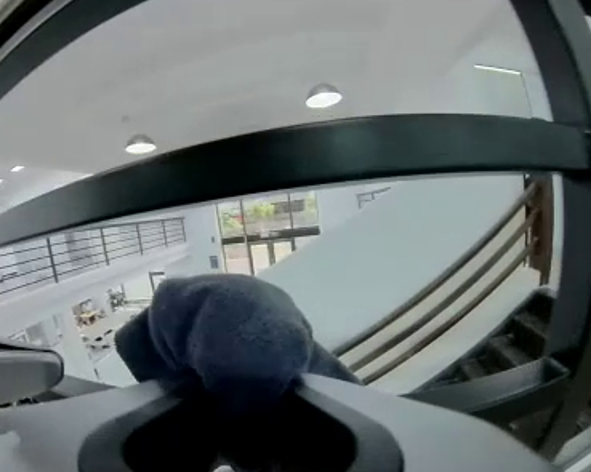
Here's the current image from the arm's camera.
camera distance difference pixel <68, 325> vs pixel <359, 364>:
1.13 m
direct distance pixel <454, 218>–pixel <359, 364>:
1.22 m
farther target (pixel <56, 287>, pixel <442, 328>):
Pixel <56, 287>
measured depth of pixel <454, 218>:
1.58 m
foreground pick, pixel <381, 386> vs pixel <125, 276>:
Pixel <381, 386>
